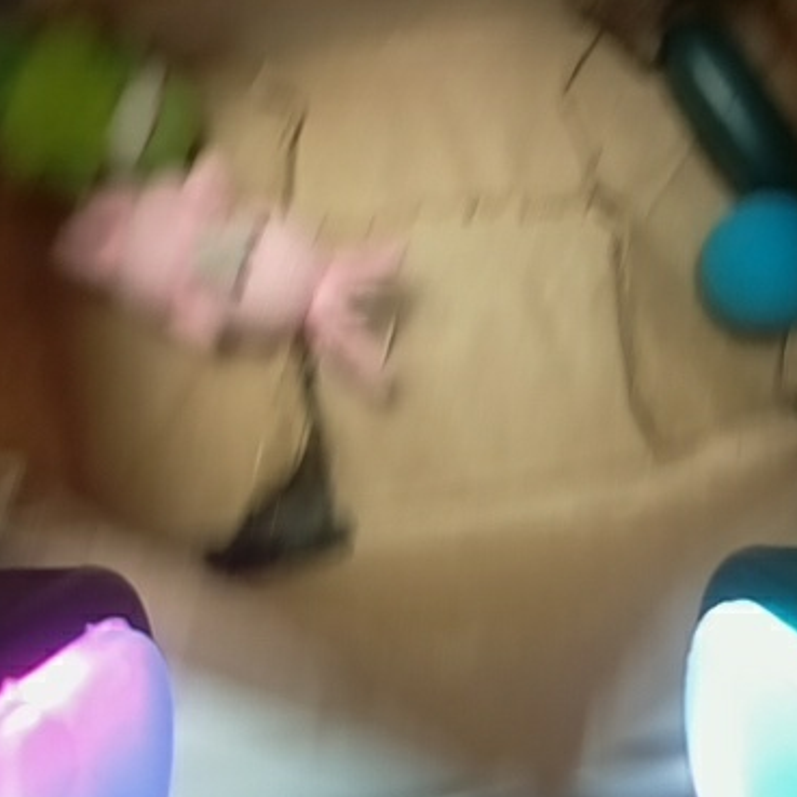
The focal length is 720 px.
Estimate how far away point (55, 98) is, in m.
0.20
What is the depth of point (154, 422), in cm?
23.4
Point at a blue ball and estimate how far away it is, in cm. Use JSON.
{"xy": [767, 260], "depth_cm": 21.1}
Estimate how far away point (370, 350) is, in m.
0.21
